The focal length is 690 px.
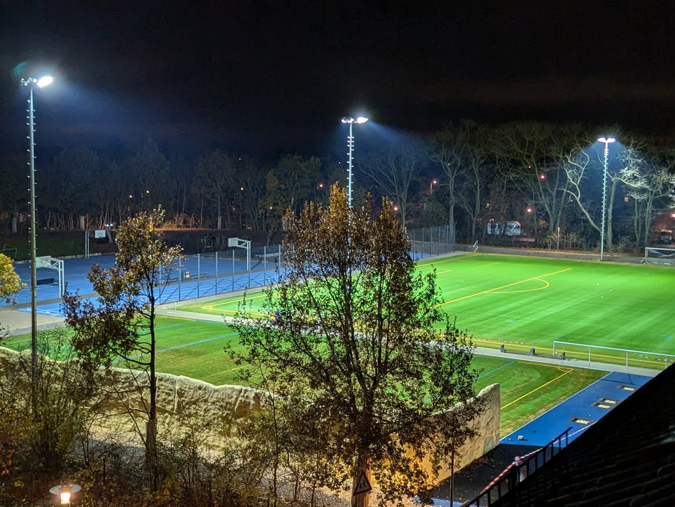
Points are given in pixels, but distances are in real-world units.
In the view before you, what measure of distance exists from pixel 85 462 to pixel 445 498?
8.79 m

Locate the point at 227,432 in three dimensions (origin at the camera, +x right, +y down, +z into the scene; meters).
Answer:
(-3.12, 5.05, 19.55)

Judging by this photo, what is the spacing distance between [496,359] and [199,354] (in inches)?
519

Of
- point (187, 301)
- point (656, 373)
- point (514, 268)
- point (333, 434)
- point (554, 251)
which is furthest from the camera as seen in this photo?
point (554, 251)

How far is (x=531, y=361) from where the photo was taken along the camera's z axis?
29.7m

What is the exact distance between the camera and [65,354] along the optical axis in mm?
30085

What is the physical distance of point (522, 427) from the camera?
21.8 m

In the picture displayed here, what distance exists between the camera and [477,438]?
63.0 feet

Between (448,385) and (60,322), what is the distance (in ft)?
97.3

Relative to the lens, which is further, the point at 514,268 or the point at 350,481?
the point at 514,268

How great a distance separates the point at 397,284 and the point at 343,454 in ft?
11.1

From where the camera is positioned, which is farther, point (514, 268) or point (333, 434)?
point (514, 268)

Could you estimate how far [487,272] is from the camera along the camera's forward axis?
59304 millimetres

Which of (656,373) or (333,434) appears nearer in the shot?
(333,434)

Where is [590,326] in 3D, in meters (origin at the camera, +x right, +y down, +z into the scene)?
(13.45, 3.87, 36.65)

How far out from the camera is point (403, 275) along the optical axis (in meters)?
13.7

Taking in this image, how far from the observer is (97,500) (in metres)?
14.1

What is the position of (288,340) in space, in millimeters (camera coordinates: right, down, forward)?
(-999, 1765, 14110)

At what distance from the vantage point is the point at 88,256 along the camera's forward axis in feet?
241

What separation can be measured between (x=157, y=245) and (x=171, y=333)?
62.8ft

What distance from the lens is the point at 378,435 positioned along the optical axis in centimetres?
1262

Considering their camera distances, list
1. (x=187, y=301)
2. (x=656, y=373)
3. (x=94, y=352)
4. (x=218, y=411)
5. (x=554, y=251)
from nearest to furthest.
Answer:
1. (x=94, y=352)
2. (x=218, y=411)
3. (x=656, y=373)
4. (x=187, y=301)
5. (x=554, y=251)

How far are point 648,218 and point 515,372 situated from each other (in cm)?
5465
